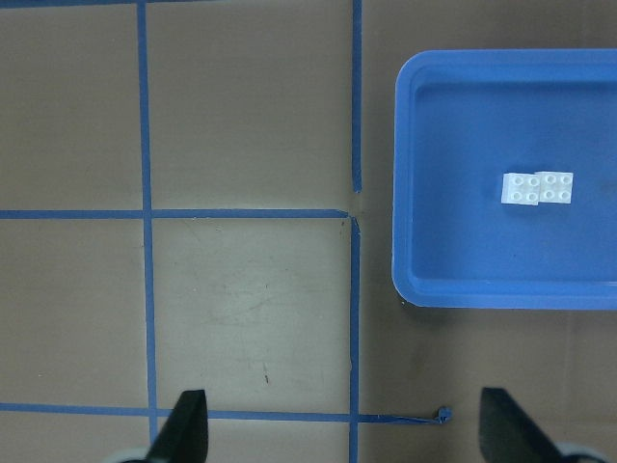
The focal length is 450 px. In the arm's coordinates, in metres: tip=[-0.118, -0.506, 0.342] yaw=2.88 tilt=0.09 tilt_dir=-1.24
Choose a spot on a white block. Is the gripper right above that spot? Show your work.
White block: pixel (522, 187)
Where the gripper would land: (340, 272)
Offset right in the picture ~ 0.192 m
Offset up in the picture ~ 0.090 m
Picture right, in the arm's axes = (cos(yaw), sin(yaw)) = (cos(2.88), sin(2.88)) = (-0.966, 0.259)
Picture up, in the arm's axes = (-sin(yaw), cos(yaw)) = (-0.259, -0.966)
Move = offset right * picture right + offset up * picture up = 0.192 * (-0.966, 0.259) + 0.090 * (-0.259, -0.966) = (-0.209, -0.037) m
Goal = tip + move = (-0.118, -0.506) + (-0.209, -0.037) = (-0.327, -0.543) m
Distance to move = sqrt((-0.209)**2 + (-0.037)**2) = 0.212 m
Lined up (within 0.02 m)? 0.212 >= 0.02, so no
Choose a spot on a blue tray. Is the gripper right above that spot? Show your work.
Blue tray: pixel (483, 115)
Where the gripper would land: (340, 272)
Offset right in the picture ~ 0.159 m
Offset up in the picture ~ 0.171 m
Picture right, in the arm's axes = (cos(yaw), sin(yaw)) = (cos(2.88), sin(2.88)) = (-0.966, 0.259)
Picture up, in the arm's axes = (-sin(yaw), cos(yaw)) = (-0.259, -0.966)
Move = offset right * picture right + offset up * picture up = 0.159 * (-0.966, 0.259) + 0.171 * (-0.259, -0.966) = (-0.198, -0.124) m
Goal = tip + move = (-0.118, -0.506) + (-0.198, -0.124) = (-0.316, -0.630) m
Distance to move = sqrt((-0.198)**2 + (-0.124)**2) = 0.234 m
Lined up (within 0.02 m)? 0.234 >= 0.02, so no
